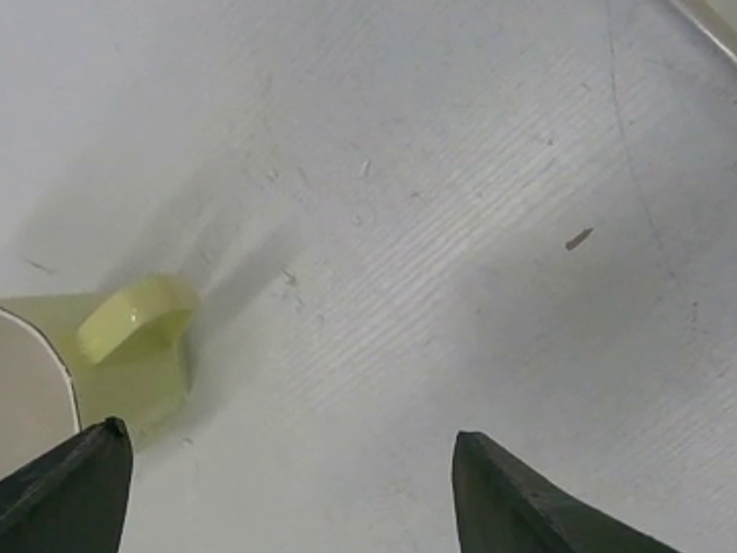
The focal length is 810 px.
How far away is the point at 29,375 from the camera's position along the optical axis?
29.3cm

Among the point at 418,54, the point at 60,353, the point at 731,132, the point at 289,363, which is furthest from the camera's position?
the point at 289,363

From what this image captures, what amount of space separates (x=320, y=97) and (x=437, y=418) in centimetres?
14.8

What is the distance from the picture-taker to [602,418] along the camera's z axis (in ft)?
1.10

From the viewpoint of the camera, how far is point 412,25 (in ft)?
1.13

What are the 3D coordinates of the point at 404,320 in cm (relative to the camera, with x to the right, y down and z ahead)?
(1.5, 2.0, 35.3)

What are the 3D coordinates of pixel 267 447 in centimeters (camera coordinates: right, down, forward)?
(-4.8, 8.1, 37.3)

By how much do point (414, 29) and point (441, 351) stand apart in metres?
0.13

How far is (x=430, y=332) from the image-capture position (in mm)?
350

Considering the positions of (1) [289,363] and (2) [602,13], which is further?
(1) [289,363]

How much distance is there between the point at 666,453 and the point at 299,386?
15.9cm

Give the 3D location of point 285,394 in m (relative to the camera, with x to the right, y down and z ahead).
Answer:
(-0.039, 0.055, 0.369)

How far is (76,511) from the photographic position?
0.11 meters

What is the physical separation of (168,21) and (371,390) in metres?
0.19

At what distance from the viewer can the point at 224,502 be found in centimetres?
38.1

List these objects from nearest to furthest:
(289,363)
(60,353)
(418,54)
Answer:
(60,353) → (418,54) → (289,363)

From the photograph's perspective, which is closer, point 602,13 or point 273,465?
point 602,13

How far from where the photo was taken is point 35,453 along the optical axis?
0.29 m

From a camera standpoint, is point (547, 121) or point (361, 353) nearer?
point (547, 121)

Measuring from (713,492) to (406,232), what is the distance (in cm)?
16.4

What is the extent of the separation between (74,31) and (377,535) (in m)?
0.28

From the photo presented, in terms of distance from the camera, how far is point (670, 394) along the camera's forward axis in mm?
328

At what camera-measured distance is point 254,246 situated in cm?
36.7
